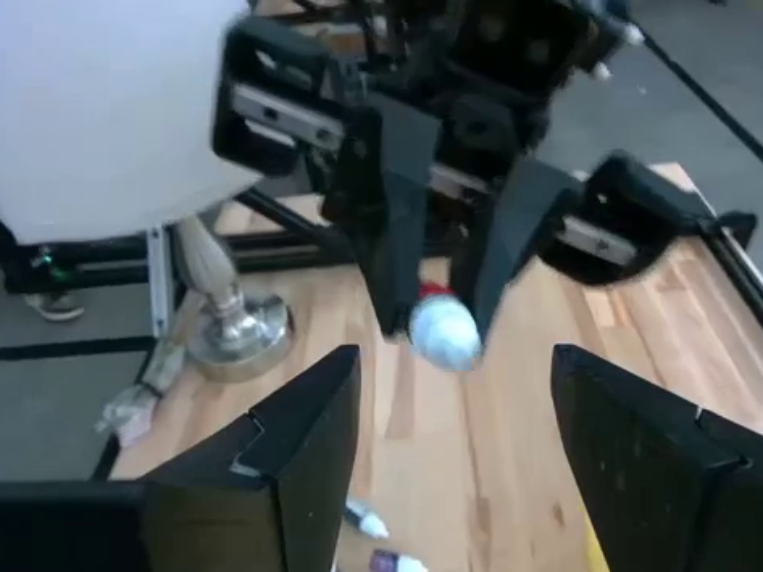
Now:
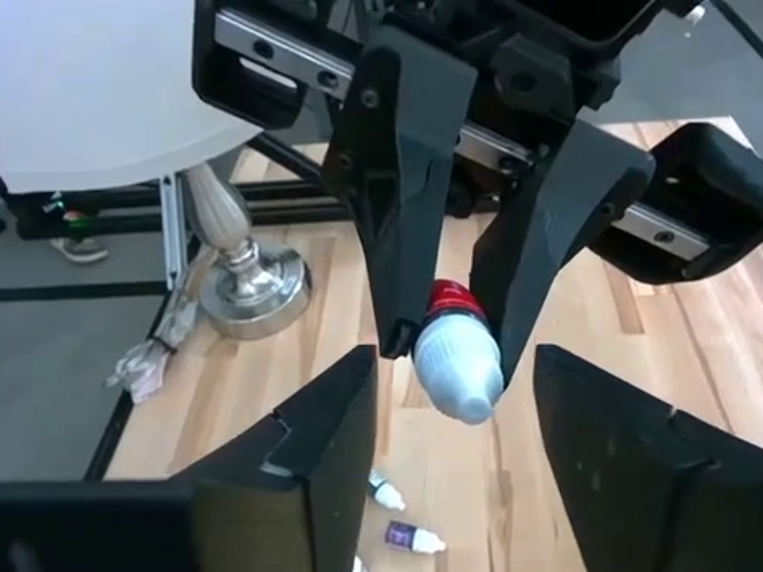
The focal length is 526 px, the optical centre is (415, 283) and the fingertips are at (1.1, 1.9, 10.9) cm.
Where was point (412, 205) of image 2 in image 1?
[399, 224]
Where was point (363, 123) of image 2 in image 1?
[355, 167]
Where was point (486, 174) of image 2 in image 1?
[453, 205]
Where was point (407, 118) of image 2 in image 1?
[390, 159]
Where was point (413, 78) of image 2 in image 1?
[393, 129]
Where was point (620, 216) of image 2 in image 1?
[562, 228]
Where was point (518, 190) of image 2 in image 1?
[479, 214]
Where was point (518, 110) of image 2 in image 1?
[474, 149]
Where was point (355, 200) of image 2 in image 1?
[350, 231]
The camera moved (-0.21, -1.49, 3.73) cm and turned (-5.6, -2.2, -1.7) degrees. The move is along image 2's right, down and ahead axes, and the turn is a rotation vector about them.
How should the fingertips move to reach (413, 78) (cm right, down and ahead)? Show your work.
Match in image 1: (393, 129)
Lens distortion: small
With the camera's turn undone = (393, 129) rotated by (5.6, 2.2, 1.7) degrees = (418, 71)
Shift in y = 71 - 78 = -7 px, too small to triangulate
Depth ~ 12.9 cm
Right of the camera = (x - centre x) * depth / focal length = (413 - 415) * 12.9 / 526 = 0.0 cm
Down from the camera = (y - centre y) * depth / focal length = (78 - 283) * 12.9 / 526 = -5.0 cm
From the fingertips = (right, down, depth) - fingertips = (0.0, -5.0, 12.9) - (1.1, 1.9, 10.9) = (-1.1, -6.9, 2.0) cm
Would the fingertips close on that exact spot? no
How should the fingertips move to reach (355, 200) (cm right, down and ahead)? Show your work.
Match in image 1: (350, 231)
Lens distortion: small
With the camera's turn undone = (350, 231) rotated by (5.6, 2.2, 1.7) degrees = (372, 177)
Shift in y = 177 - 200 = -23 px
Pixels from centre = 177 - 283 = -106 px
Depth = (focal length * move down - pixels from centre * move ahead) / shift = (526 * (-1.49) - (-106) * 3.73) / (-23) = (-783.74 - (-395.38)) / (-23) = -388.36 / (-23) = 16.9 cm
Right of the camera = (x - centre x) * depth / focal length = (355 - 415) * 16.9 / 526 = -1.9 cm
Down from the camera = (y - centre y) * depth / focal length = (200 - 283) * 16.9 / 526 = -2.7 cm
From the fingertips = (right, down, depth) - fingertips = (-1.9, -2.7, 16.9) - (1.1, 1.9, 10.9) = (-3.0, -4.6, 6.0) cm
Would the fingertips close on that exact spot? no
